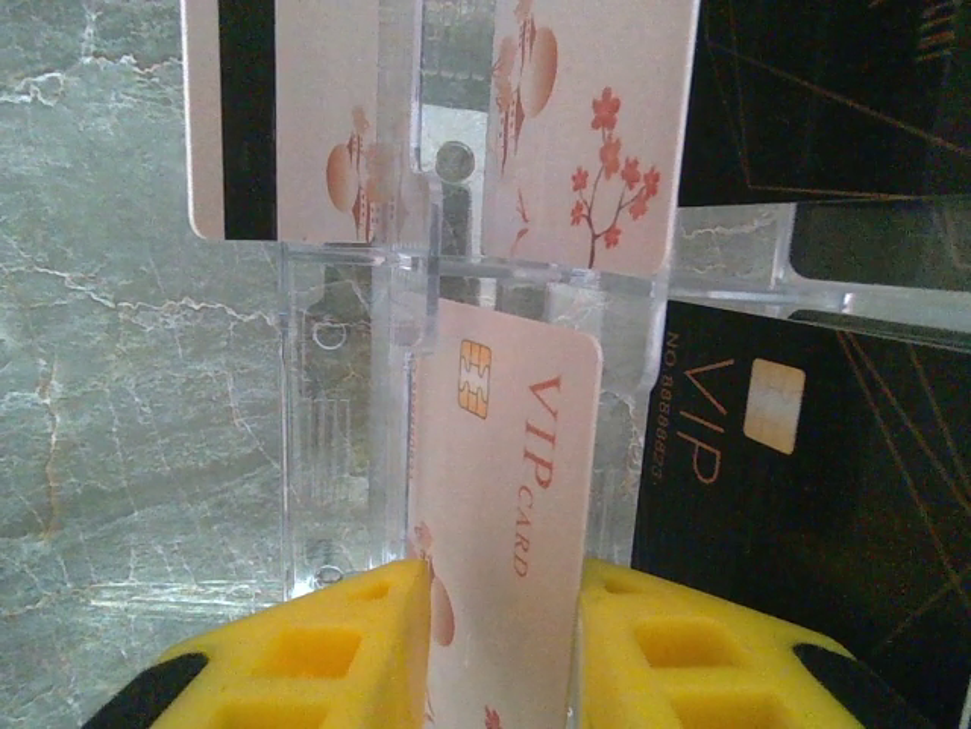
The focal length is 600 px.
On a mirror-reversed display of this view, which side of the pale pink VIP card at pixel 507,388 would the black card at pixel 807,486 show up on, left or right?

Left

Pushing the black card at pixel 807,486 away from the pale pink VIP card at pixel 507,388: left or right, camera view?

Right

